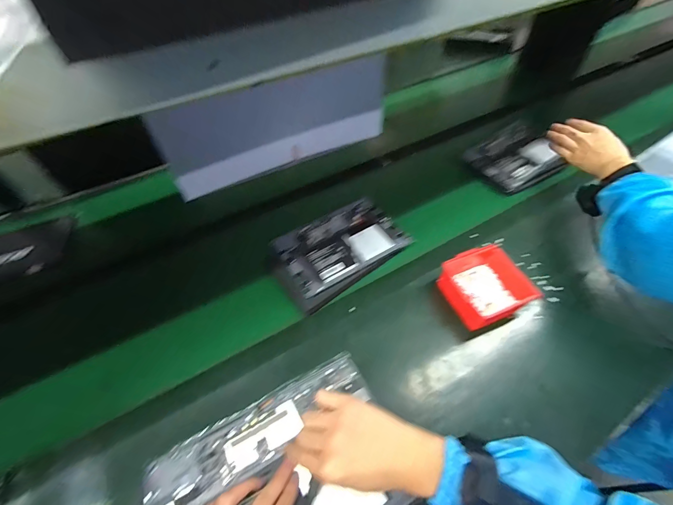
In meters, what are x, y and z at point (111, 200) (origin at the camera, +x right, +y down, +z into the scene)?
(-0.639, -0.147, 0.851)

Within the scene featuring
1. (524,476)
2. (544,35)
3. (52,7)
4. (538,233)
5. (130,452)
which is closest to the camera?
(52,7)

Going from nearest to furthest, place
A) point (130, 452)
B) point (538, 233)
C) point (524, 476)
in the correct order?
point (524, 476) < point (130, 452) < point (538, 233)

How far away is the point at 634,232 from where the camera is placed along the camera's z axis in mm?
488

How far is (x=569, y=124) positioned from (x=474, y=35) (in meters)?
0.974

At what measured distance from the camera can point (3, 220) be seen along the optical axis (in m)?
0.835

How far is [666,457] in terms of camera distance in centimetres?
57.3

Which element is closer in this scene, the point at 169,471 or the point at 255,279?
the point at 169,471

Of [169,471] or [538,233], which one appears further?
[538,233]

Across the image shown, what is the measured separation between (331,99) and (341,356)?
0.510 m

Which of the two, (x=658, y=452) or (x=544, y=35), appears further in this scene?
(x=544, y=35)

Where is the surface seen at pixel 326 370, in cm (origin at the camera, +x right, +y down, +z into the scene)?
(-1.3, 15.7, 40.1)

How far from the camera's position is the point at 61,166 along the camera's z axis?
0.801 meters

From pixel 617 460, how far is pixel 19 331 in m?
1.331

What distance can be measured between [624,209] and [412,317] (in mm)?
400

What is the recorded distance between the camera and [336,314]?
56.2cm

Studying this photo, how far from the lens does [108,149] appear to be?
0.906 meters

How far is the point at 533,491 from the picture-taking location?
26.8 centimetres

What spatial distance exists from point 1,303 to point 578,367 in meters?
1.235

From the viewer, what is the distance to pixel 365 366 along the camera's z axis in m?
0.511

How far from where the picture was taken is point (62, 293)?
677mm

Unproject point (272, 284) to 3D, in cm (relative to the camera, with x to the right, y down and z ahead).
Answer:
(-12.5, 6.3, 59.0)

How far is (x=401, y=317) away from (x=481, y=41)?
148.9cm
